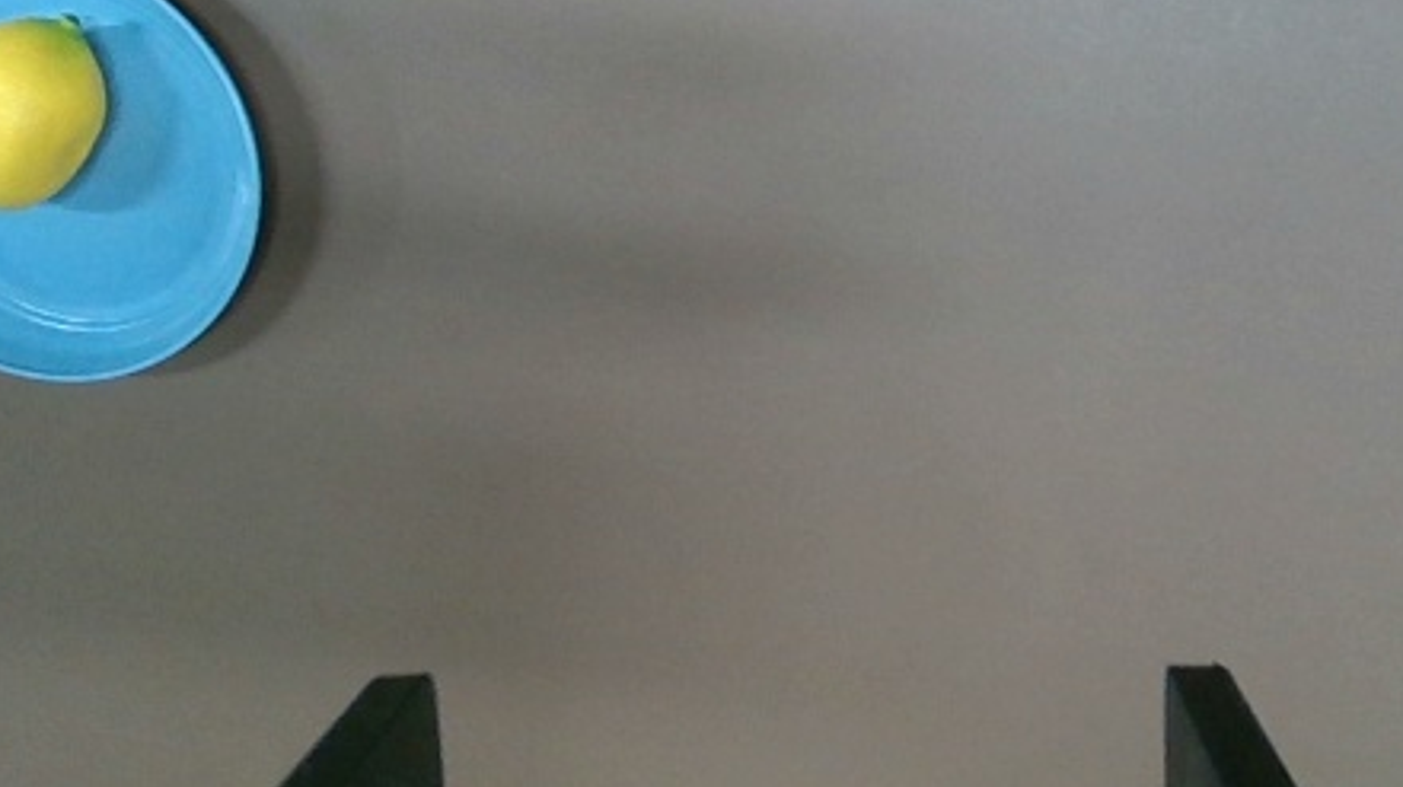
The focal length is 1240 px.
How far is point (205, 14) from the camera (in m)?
0.548
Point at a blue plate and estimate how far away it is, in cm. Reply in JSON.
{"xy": [97, 281], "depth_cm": 56.5}
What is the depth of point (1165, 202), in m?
0.550
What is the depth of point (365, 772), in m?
0.127
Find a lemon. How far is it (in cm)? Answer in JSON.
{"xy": [4, 119], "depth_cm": 49.8}
